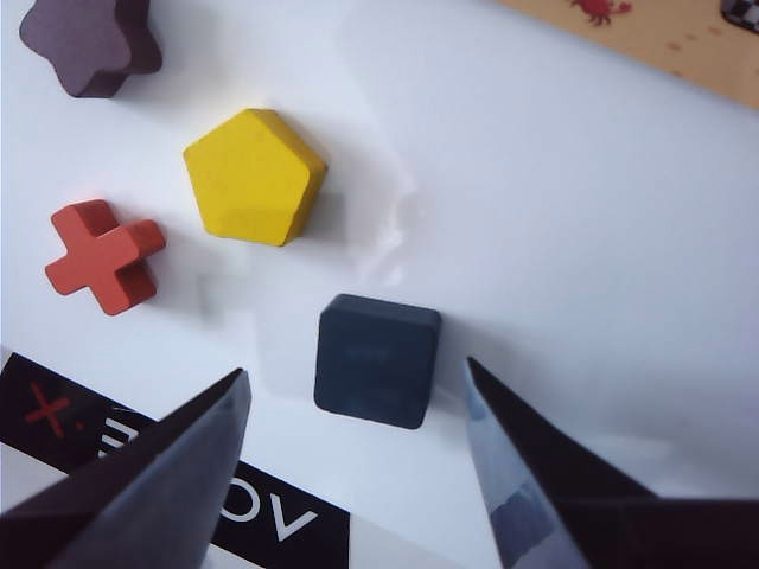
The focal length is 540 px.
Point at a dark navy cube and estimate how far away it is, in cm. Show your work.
Location: (377, 344)
Endpoints: (364, 417), (385, 301)
Apparent size = sqrt((385 - 364)^2 + (417 - 301)^2) = 118 px
True size: about 3.3 cm
Depth = focal length * true size / apparent size = 540 * 3.3 / 118 = 15.1 cm
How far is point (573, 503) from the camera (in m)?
0.07
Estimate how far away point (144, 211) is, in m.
0.16
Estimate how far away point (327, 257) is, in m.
0.15
